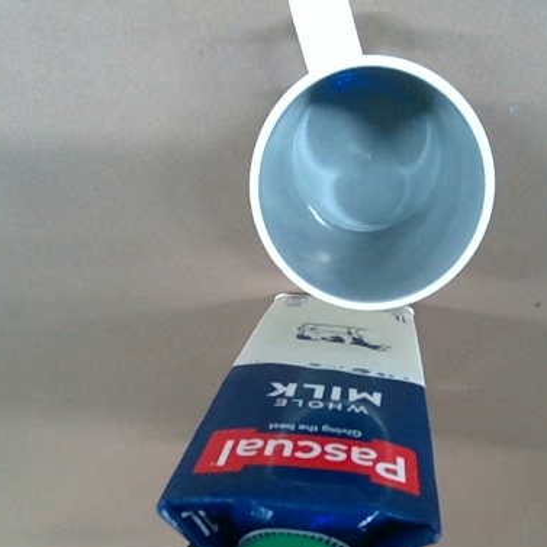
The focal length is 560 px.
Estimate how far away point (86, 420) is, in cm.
34.6
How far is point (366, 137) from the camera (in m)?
0.27
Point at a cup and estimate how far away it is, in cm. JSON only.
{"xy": [373, 167], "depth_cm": 27.1}
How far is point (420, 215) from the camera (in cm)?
26.7
